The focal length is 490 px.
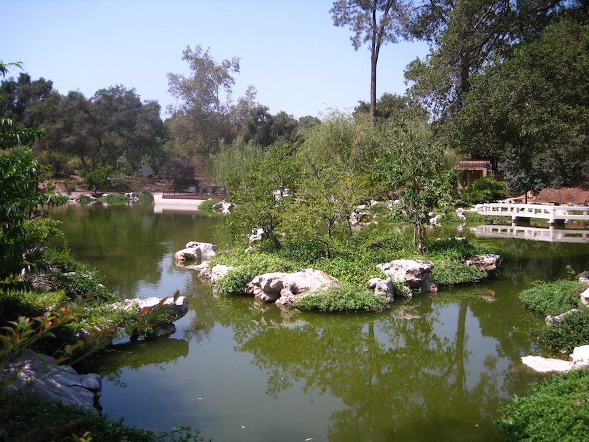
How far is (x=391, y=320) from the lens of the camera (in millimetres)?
7828

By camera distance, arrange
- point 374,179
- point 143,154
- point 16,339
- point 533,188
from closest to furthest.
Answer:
1. point 16,339
2. point 374,179
3. point 533,188
4. point 143,154

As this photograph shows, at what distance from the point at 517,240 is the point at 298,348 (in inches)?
483

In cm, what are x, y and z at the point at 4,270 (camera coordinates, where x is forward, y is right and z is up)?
(482, -288, -49)

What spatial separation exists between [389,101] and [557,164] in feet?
58.8

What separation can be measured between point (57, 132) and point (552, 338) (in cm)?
4208

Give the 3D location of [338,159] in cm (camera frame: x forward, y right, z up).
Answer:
(1392, 127, 176)

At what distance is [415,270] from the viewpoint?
361 inches

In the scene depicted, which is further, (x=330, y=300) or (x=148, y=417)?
(x=330, y=300)

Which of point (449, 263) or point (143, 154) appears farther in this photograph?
point (143, 154)

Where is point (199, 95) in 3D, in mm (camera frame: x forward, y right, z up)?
(45875, -8998, 11812)

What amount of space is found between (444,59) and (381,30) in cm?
1442

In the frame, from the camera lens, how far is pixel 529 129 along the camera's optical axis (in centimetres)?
959

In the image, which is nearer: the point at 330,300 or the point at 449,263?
the point at 330,300

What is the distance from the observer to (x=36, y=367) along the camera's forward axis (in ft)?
14.7

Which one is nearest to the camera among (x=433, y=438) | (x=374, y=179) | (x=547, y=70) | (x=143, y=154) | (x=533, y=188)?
(x=433, y=438)

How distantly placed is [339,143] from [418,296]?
1230cm

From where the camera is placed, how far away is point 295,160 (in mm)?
11523

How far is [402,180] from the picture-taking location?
436 inches

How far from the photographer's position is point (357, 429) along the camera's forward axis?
15.1ft

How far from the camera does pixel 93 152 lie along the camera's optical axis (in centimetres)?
4322

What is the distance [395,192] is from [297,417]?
352 inches

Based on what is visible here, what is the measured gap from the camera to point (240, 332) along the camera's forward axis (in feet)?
24.2
